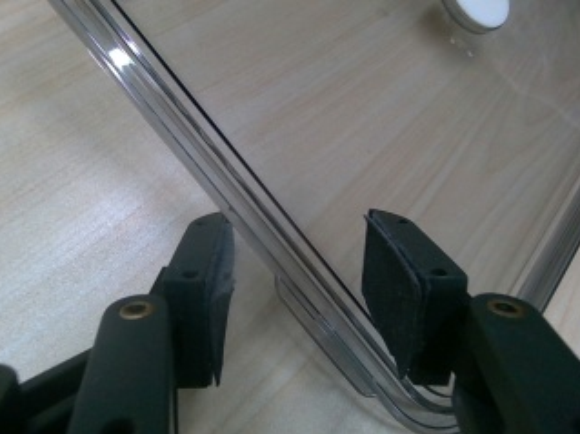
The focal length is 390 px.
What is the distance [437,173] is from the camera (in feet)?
0.521

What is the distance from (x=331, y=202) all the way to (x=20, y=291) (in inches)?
3.77

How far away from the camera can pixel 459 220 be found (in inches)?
6.10

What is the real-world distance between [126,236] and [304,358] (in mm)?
62

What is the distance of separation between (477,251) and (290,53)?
10.3 cm

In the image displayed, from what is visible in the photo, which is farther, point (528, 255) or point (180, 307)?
point (528, 255)

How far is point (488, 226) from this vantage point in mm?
159

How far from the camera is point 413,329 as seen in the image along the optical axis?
74 millimetres

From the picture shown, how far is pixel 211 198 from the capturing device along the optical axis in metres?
0.105

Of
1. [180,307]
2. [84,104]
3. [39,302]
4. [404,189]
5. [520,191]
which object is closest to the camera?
[180,307]

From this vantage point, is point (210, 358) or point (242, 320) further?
point (242, 320)

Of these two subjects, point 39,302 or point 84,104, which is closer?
point 39,302

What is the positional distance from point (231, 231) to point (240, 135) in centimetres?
5.0

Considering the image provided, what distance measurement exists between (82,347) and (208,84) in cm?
9.1

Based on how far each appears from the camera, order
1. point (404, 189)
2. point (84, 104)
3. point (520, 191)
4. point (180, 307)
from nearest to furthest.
1. point (180, 307)
2. point (84, 104)
3. point (404, 189)
4. point (520, 191)

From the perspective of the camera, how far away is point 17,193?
0.330ft

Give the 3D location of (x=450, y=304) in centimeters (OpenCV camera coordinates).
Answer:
(2.8, 1.5, 7.2)

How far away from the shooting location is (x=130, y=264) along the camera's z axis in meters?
0.106

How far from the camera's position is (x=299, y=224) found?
0.129 meters

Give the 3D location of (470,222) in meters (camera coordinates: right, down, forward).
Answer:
(0.069, 0.002, 0.157)

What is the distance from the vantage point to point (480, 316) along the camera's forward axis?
6.6 cm

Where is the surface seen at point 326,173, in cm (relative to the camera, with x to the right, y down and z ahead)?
(1.2, -1.5, 14.0)

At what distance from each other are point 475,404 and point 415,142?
0.112 m
